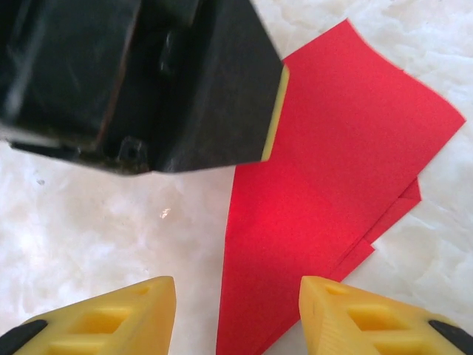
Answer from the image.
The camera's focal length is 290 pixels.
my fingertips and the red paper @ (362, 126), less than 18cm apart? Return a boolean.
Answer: True
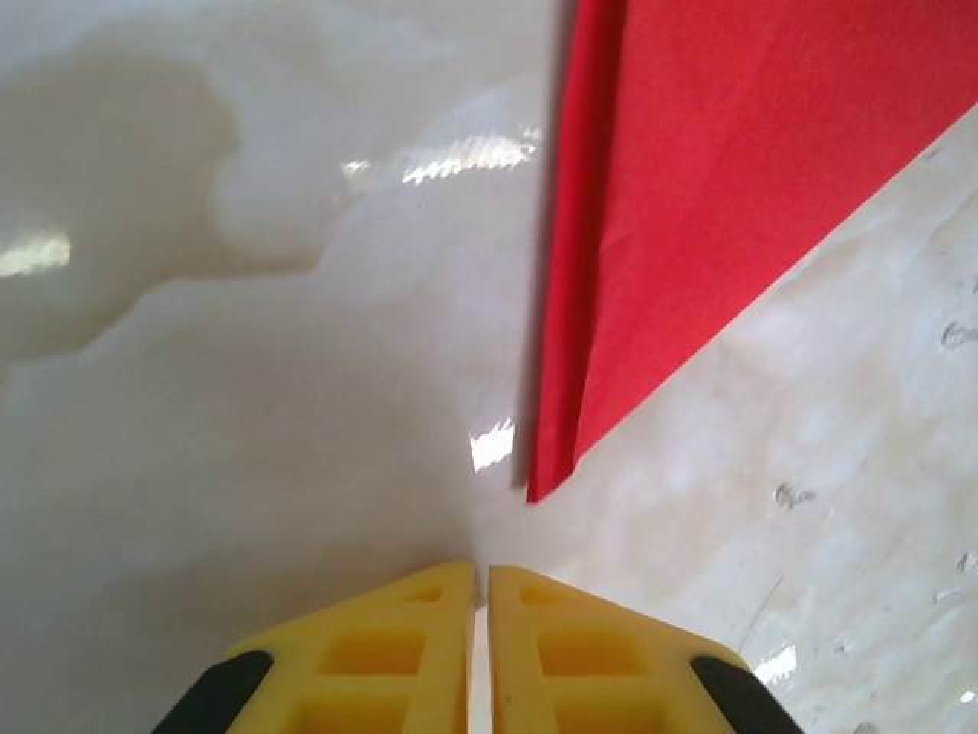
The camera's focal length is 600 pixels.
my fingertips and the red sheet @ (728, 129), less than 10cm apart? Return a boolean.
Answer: True
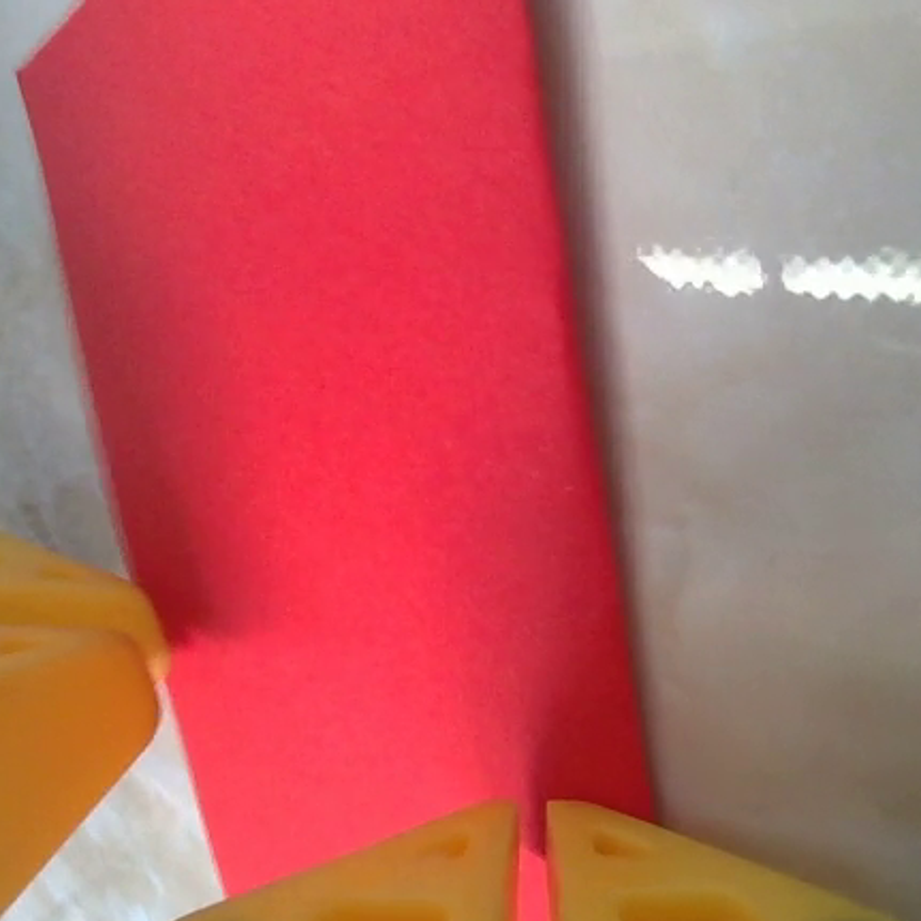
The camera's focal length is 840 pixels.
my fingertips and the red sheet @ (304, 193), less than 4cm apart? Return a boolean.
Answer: False
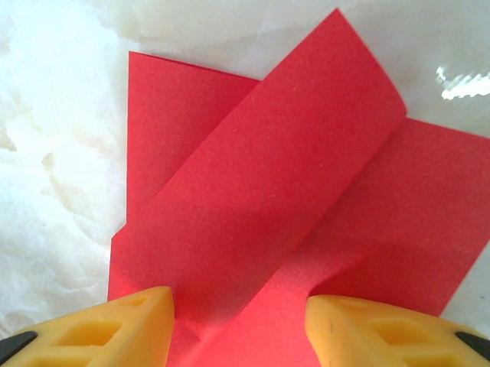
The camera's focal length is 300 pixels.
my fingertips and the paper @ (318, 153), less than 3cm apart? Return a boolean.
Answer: False
